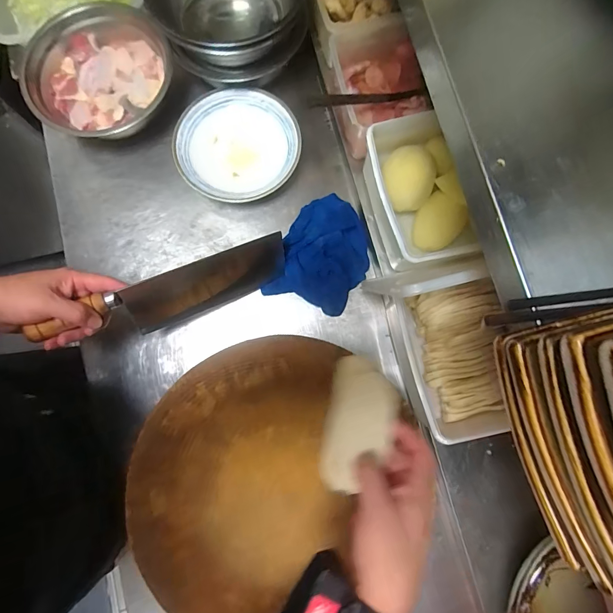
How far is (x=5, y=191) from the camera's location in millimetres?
790

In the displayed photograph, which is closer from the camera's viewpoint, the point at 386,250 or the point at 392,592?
the point at 392,592

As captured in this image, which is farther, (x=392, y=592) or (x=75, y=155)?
(x=75, y=155)

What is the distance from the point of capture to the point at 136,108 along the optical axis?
59.5cm

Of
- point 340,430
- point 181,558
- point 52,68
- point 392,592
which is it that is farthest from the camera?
point 52,68

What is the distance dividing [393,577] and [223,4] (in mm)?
816

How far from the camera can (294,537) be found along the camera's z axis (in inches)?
16.86

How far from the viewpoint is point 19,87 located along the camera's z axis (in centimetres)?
62.6

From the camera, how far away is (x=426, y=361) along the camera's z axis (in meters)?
0.50

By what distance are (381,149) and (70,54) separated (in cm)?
53.7

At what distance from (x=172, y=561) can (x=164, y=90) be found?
0.64 meters

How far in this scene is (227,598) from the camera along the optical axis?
0.42 metres

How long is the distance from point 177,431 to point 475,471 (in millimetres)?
411

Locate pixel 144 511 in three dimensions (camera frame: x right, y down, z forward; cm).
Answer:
(-19.1, 24.3, 43.0)

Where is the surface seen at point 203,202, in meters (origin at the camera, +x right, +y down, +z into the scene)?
(-0.168, -0.170, 0.591)

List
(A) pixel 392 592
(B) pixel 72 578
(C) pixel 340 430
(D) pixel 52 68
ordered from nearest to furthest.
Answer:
(A) pixel 392 592 → (C) pixel 340 430 → (B) pixel 72 578 → (D) pixel 52 68

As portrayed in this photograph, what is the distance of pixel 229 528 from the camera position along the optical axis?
43.4cm

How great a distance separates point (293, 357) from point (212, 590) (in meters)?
0.28

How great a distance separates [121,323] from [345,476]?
1.495 feet

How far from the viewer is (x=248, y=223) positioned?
23.60 inches

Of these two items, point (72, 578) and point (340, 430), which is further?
point (72, 578)

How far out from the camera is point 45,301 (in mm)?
400

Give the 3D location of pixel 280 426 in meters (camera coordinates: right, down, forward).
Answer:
(-0.032, 0.147, 0.448)
